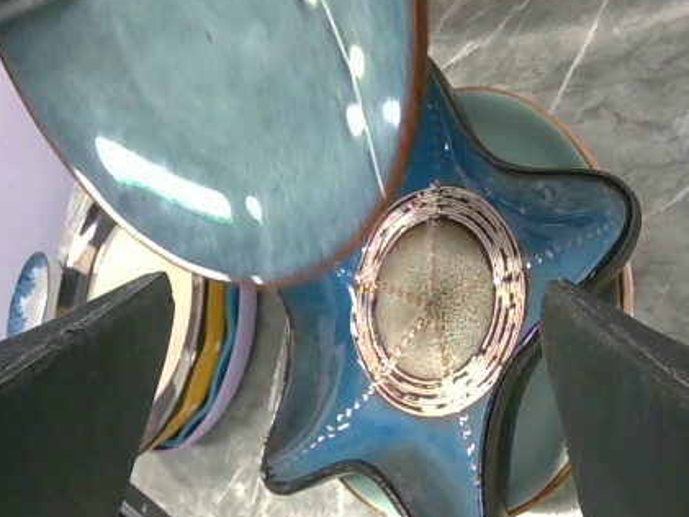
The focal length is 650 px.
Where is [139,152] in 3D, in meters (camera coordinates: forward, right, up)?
(0.251, -0.079, 0.041)

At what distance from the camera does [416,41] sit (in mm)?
146

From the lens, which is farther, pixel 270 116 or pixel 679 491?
pixel 270 116

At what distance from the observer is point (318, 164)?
0.630ft

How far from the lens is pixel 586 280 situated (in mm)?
209

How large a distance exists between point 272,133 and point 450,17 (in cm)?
22.9

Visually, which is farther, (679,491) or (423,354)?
(423,354)

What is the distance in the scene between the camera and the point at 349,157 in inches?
7.12

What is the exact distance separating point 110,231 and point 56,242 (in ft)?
1.203

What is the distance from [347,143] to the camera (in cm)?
18.0

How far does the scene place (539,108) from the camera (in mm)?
262

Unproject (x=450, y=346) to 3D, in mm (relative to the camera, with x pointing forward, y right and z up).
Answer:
(287, 47, -38)

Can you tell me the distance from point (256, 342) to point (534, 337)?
283mm

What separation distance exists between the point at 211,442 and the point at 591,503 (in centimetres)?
41.4

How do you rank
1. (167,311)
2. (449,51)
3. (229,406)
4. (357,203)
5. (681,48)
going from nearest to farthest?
(167,311) → (357,203) → (681,48) → (449,51) → (229,406)

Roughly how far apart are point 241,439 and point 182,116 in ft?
0.963

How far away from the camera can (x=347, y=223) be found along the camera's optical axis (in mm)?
190

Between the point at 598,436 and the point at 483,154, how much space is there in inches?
6.24

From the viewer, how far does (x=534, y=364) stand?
0.786 ft

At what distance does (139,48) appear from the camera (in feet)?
0.761

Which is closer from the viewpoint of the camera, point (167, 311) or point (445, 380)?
point (167, 311)

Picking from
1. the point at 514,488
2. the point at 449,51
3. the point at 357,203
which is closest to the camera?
the point at 357,203

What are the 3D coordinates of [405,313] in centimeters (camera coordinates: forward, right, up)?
(31.1, 2.9, -2.6)
